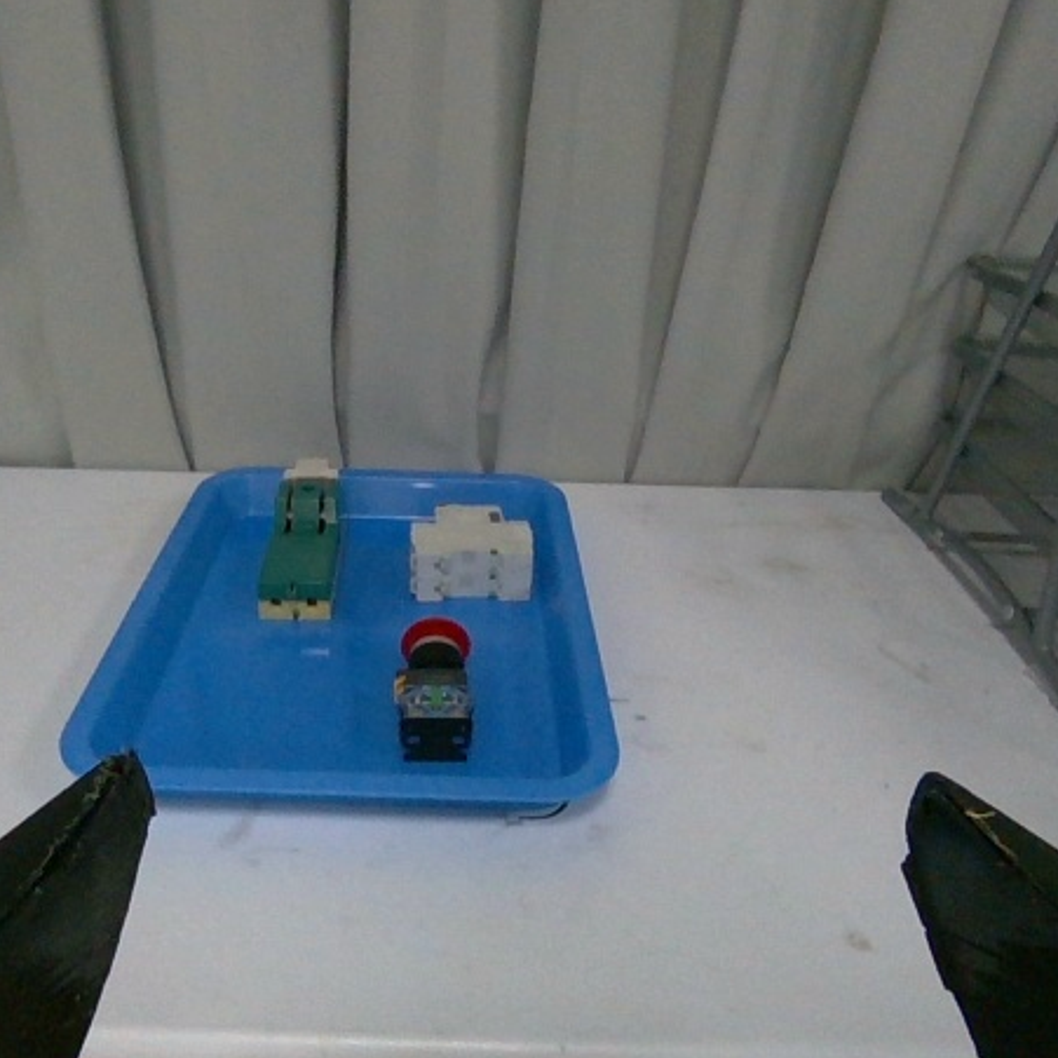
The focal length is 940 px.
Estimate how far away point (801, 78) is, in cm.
55.7
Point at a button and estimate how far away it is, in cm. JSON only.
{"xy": [435, 686], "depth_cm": 47.1}
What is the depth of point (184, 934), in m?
0.383
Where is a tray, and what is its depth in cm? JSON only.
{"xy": [207, 697], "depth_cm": 50.9}
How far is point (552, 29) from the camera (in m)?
0.549
